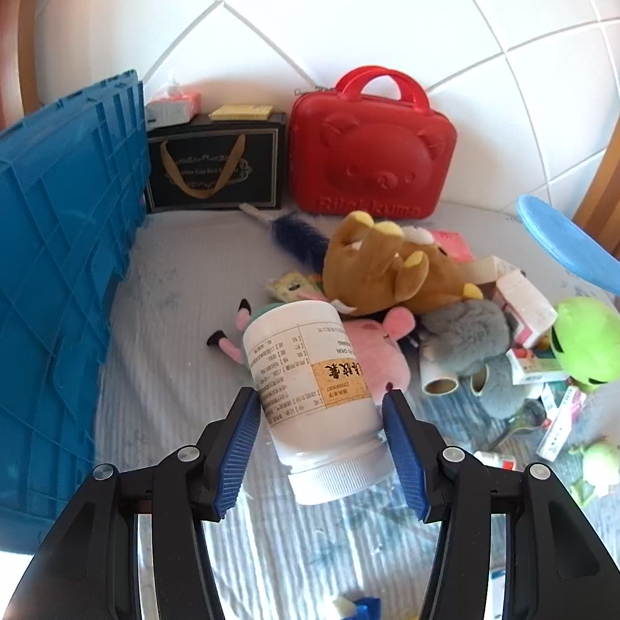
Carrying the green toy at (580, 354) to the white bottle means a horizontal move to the left in the frame.
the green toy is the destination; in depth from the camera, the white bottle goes farther
